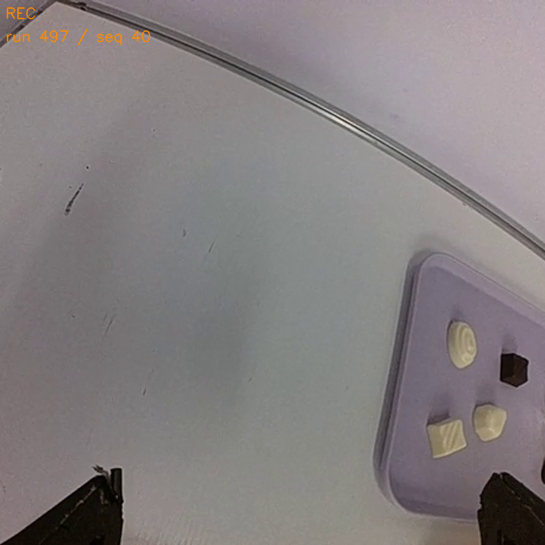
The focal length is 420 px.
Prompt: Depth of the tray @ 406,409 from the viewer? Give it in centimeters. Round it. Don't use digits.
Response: thirty centimetres

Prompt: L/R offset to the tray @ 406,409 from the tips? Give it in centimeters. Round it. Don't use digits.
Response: eight centimetres right

